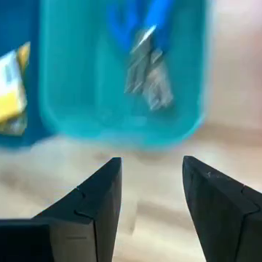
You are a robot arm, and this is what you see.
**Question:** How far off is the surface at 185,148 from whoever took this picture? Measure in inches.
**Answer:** Looks like 10.0 inches.

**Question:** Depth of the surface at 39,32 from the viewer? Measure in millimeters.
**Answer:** About 246 millimeters.

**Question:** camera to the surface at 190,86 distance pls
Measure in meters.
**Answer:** The surface at 190,86 sits about 0.244 meters away.

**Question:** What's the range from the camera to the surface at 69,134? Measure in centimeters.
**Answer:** Approximately 21.2 centimeters.

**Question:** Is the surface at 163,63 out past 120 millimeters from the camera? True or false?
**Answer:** true

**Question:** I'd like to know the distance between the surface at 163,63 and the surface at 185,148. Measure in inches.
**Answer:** It's about 3.6 inches.

